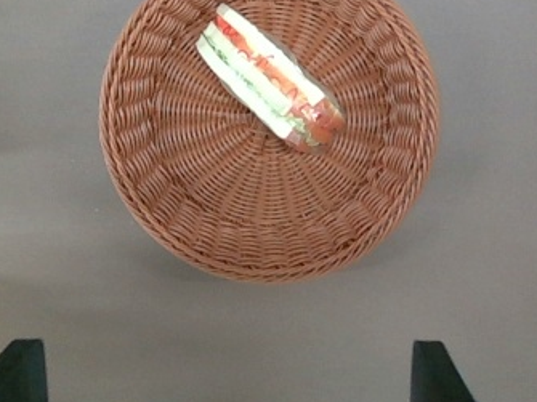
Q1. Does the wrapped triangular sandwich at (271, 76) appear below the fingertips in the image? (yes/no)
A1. no

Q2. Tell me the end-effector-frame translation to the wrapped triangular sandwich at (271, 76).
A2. right 0.8cm, up 5.6cm, forward 33.1cm

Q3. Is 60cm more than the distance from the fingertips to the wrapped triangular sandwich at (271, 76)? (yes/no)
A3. yes

